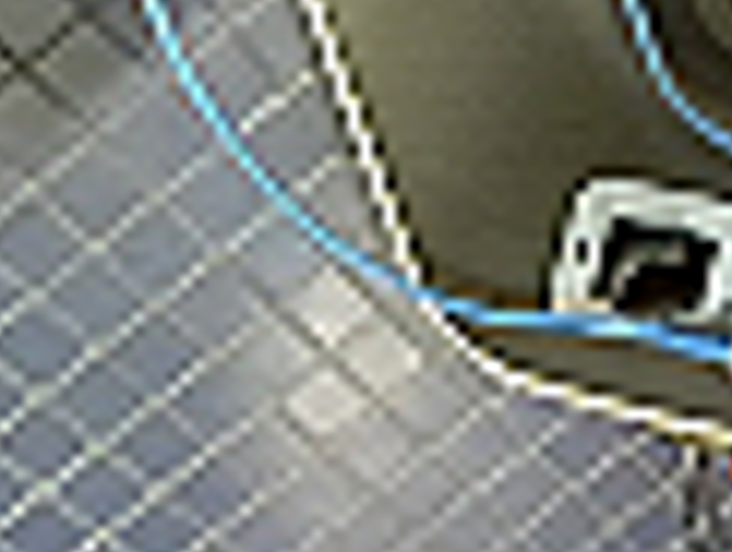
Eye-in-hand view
**Question:** Pixel [306, 366]: less than 50 inches from camera?
**Answer:** yes

**Question:** Say whether pixel [30, 126] is located less than 50 inches from the camera that shot this.
**Answer:** yes

**Question:** Find the distance between pixel [594, 54] and the camera. Roughly is fine.
**Answer:** 14 inches

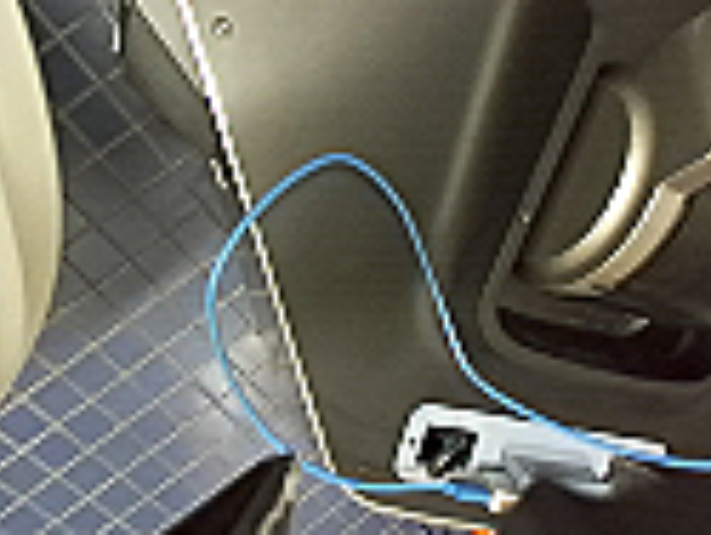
**Question:** Pixel [412, 207]: less than 20 inches from camera?
**Answer:** yes

**Question:** Say whether pixel [71, 332] is located less than 20 inches from the camera that shot this.
**Answer:** no

**Question:** Find the distance between pixel [395, 406] and the camera. Roughly is fine.
**Answer:** 13 inches

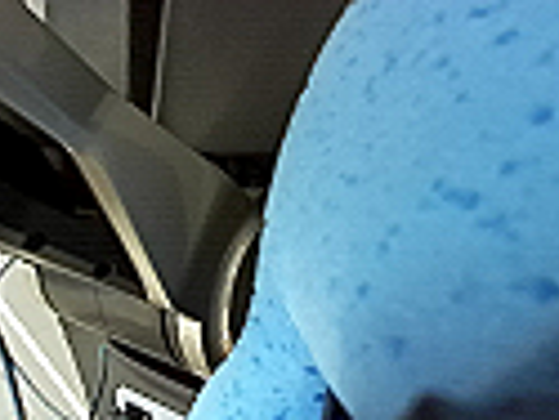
**Question:** Pixel [118, 239]: less than 10 inches from camera?
**Answer:** yes

**Question:** Say whether pixel [158, 176] is located less than 15 inches from the camera that shot this.
**Answer:** yes

**Question:** Find the distance between pixel [82, 131] and the camera. Roughly is fine.
**Answer:** 7 inches

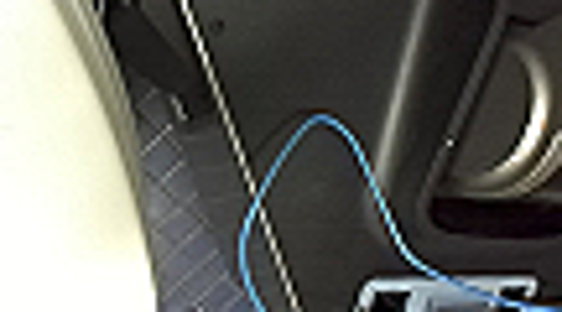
**Question:** Pixel [496, 39]: less than 30 inches from camera?
**Answer:** yes

**Question:** Say whether pixel [444, 210] is located less than 8 inches from the camera that shot this.
**Answer:** no

**Question:** Find the distance between pixel [465, 257] and the camera. Roughly is fine.
**Answer:** 17 inches

